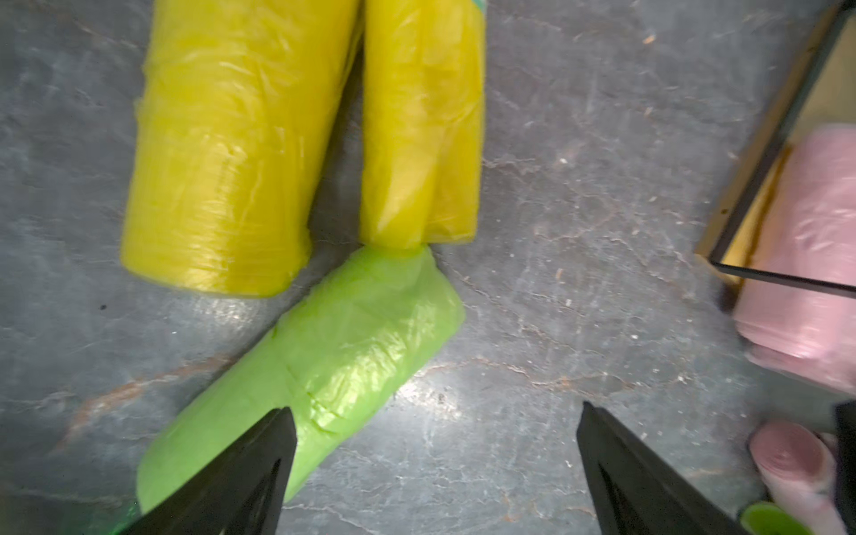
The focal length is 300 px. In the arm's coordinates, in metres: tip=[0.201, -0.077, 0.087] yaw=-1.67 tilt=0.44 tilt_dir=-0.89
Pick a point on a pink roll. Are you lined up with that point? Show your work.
Pink roll: pixel (774, 441)
Where the gripper would land: (407, 373)
Error right in the image ≈ 0.363 m
Error up in the image ≈ -0.145 m
Image right, in the arm's axes = (cos(yaw), sin(yaw)) = (cos(-1.67), sin(-1.67)) = (-0.099, -0.995)
Image up, in the arm's axes = (-sin(yaw), cos(yaw)) = (0.995, -0.099)
Move = error right * image right + error up * image up = 0.363 * (-0.099, -0.995) + (-0.145) * (0.995, -0.099) = (-0.180, -0.347) m
New position = tip + move = (0.201, -0.077) + (-0.180, -0.347) = (0.021, -0.424) m
Length of the move = sqrt((-0.180)^2 + (-0.347)^2) = 0.391 m
Lined up (within 0.02 m)? 0.391 >= 0.02, so no
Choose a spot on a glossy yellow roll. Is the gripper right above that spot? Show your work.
Glossy yellow roll: pixel (248, 63)
Where the gripper would land: (407, 373)
Error right in the image ≈ -0.049 m
Error up in the image ≈ 0.107 m
Image right, in the arm's axes = (cos(yaw), sin(yaw)) = (cos(-1.67), sin(-1.67)) = (-0.099, -0.995)
Image up, in the arm's axes = (-sin(yaw), cos(yaw)) = (0.995, -0.099)
Move = error right * image right + error up * image up = -0.049 * (-0.099, -0.995) + 0.107 * (0.995, -0.099) = (0.111, 0.038) m
New position = tip + move = (0.201, -0.077) + (0.111, 0.038) = (0.312, -0.039) m
Length of the move = sqrt(0.111^2 + 0.038^2) = 0.117 m
Lined up (within 0.02 m)? 0.117 >= 0.02, so no
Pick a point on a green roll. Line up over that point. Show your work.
Green roll: pixel (349, 344)
Where the gripper would land: (407, 373)
Error right in the image ≈ -0.023 m
Error up in the image ≈ 0.017 m
Image right, in the arm's axes = (cos(yaw), sin(yaw)) = (cos(-1.67), sin(-1.67)) = (-0.099, -0.995)
Image up, in the arm's axes = (-sin(yaw), cos(yaw)) = (0.995, -0.099)
Move = error right * image right + error up * image up = -0.023 * (-0.099, -0.995) + 0.017 * (0.995, -0.099) = (0.019, 0.021) m
New position = tip + move = (0.201, -0.077) + (0.019, 0.021) = (0.220, -0.056) m
Length of the move = sqrt(0.019^2 + 0.021^2) = 0.028 m
Lined up before moving (within 0.02 m)? 0.028 >= 0.02, so no
